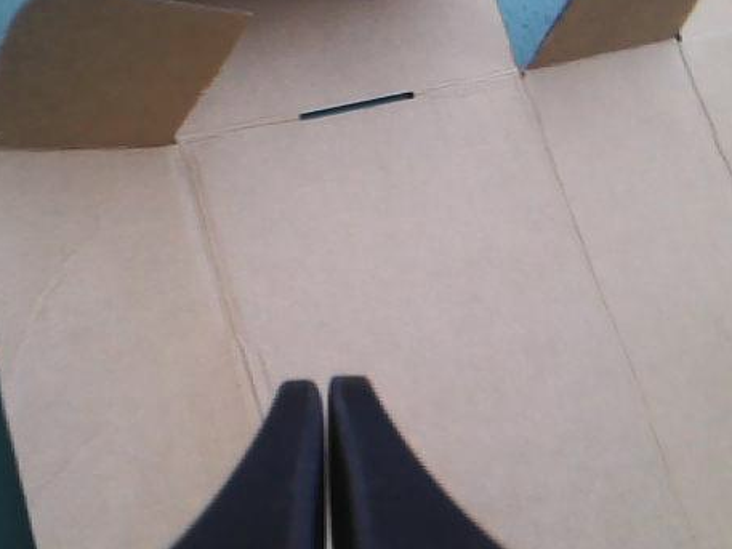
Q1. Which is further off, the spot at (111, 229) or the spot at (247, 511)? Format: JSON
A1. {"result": "spot at (111, 229)"}

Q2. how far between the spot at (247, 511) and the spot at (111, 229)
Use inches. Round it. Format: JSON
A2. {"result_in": 11}

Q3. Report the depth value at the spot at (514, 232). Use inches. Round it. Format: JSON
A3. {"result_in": 16}

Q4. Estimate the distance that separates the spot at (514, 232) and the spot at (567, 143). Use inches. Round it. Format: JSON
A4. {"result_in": 2}

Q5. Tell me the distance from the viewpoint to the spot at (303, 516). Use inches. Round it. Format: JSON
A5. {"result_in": 3}

